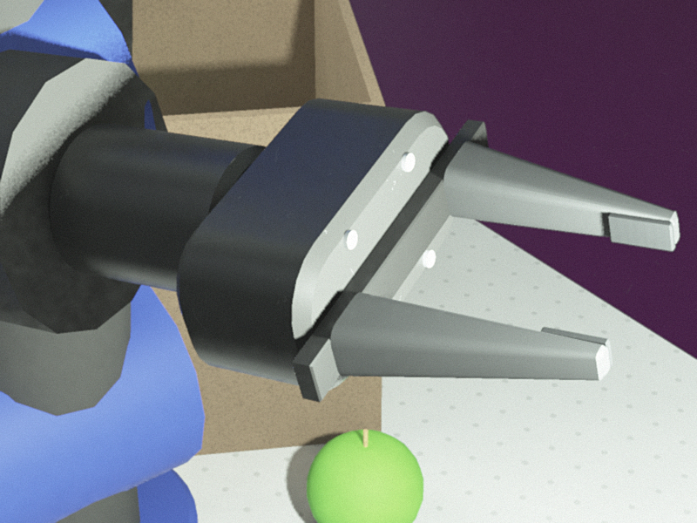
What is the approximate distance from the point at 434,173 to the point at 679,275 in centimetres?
242.5

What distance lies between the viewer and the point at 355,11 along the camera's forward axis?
12.271ft

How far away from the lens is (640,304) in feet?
8.95

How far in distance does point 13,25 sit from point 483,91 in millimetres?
2954

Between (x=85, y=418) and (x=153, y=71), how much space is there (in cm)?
38.4

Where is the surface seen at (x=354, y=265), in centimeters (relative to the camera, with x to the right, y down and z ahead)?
(0.1, 0.1, 41.3)

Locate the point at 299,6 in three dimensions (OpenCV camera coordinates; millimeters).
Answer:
(-33, -170, 1060)

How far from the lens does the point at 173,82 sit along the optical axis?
42.39 inches

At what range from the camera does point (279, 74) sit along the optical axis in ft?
3.56

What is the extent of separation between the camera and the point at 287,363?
40.7cm

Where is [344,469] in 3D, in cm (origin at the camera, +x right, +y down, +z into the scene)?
(-0.2, 10.9, 83.5)

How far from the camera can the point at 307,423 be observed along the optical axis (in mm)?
927

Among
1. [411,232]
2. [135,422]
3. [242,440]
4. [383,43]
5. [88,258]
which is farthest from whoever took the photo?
[383,43]

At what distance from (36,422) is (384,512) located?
20.0 cm

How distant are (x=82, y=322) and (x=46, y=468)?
0.27 metres

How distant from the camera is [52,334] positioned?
0.70m

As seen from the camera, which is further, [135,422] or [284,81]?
[284,81]

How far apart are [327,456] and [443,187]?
0.43 metres

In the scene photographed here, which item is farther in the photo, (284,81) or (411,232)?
(284,81)

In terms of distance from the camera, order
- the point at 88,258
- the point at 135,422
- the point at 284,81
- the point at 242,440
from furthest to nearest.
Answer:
1. the point at 284,81
2. the point at 242,440
3. the point at 135,422
4. the point at 88,258

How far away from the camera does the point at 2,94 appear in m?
0.45

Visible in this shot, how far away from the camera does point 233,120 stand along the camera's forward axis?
2.667 feet
